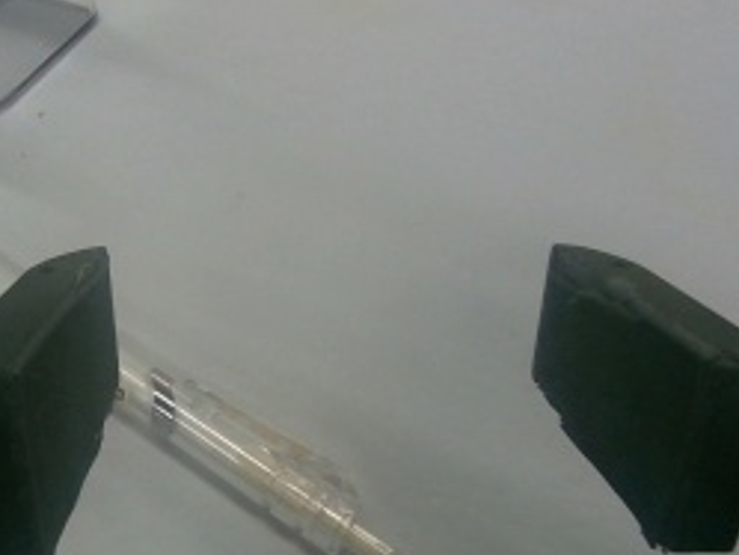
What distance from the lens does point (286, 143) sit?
0.634 feet

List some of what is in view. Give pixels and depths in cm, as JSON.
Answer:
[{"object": "pen", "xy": [232, 440], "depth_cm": 14.1}]

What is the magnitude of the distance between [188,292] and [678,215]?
0.132 metres

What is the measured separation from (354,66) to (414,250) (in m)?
0.076

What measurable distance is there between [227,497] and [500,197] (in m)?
0.108

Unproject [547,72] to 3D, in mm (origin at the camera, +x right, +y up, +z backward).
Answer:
(55, 65, -216)

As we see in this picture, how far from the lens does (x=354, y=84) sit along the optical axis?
209 mm

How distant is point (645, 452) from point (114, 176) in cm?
15.6

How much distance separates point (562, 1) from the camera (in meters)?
0.238

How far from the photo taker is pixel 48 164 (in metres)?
0.184

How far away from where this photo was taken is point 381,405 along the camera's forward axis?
149mm

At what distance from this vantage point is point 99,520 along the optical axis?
5.09 inches

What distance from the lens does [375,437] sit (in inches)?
5.68

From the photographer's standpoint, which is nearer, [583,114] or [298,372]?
[298,372]

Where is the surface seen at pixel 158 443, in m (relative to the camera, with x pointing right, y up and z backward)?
(-0.047, -0.038, -0.140)

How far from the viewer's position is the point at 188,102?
0.661 ft

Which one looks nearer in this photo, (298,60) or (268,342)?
(268,342)

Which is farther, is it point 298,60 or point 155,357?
point 298,60
